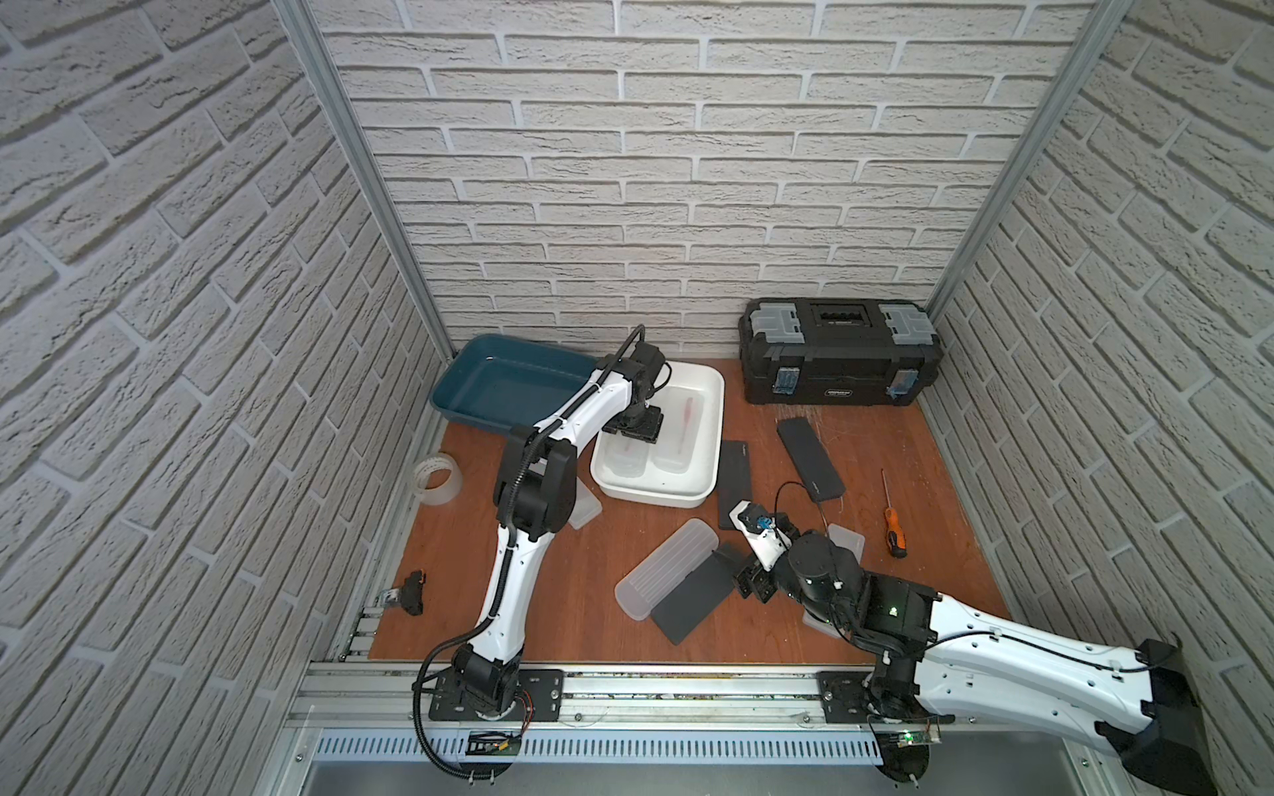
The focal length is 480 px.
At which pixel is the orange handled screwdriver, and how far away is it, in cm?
(896, 537), 90.1 cm
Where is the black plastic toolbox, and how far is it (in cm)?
(795, 352), 101.3 cm
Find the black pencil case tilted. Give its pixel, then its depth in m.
(815, 467), 1.027 m
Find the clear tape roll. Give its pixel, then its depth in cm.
(440, 495), 95.7 cm
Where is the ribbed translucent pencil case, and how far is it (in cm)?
(661, 570), 87.1 cm
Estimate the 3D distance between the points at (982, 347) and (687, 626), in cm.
81.7
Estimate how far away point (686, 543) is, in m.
0.903
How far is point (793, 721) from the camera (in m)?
0.740
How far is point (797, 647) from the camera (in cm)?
81.0
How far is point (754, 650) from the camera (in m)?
0.805
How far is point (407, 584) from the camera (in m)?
0.852
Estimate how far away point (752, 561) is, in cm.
65.9
